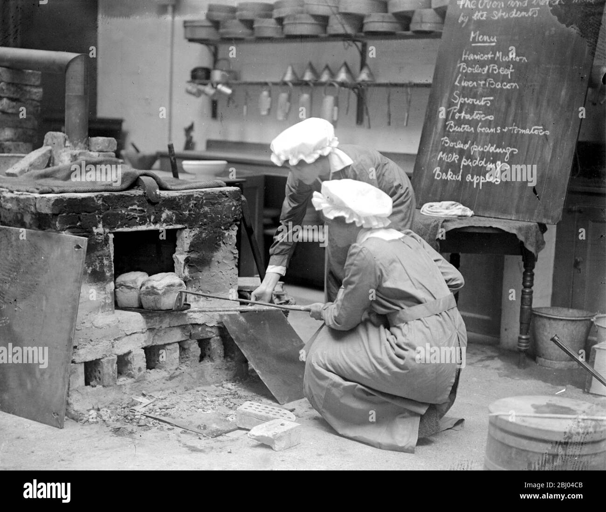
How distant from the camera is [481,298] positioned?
556cm

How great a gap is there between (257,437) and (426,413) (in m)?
0.81

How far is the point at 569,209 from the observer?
5078 mm

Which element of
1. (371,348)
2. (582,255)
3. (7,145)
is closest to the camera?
(371,348)

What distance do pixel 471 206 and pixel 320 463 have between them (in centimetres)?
229

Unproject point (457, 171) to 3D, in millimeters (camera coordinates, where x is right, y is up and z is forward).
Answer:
(1021, 556, 5191)

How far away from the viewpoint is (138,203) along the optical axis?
13.9ft

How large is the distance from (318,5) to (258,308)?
10.7 feet

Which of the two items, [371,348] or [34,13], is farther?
[34,13]

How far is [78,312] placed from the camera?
404 cm

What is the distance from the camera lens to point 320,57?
702 centimetres

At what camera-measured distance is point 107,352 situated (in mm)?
4133

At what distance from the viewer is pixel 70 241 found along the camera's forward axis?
12.7ft

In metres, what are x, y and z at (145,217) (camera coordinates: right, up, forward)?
(-0.85, 0.21, 4.27)

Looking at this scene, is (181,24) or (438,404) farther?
(181,24)

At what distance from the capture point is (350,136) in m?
6.80

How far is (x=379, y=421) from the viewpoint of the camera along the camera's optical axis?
3697 millimetres

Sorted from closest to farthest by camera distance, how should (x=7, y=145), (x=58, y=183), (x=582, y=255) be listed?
(x=58, y=183)
(x=582, y=255)
(x=7, y=145)

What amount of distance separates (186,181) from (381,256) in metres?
1.67

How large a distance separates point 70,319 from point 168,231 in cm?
97

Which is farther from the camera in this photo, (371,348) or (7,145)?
(7,145)

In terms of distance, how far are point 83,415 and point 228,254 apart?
1276 mm

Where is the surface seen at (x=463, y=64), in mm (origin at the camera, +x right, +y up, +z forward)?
(1072, 1279, 5273)
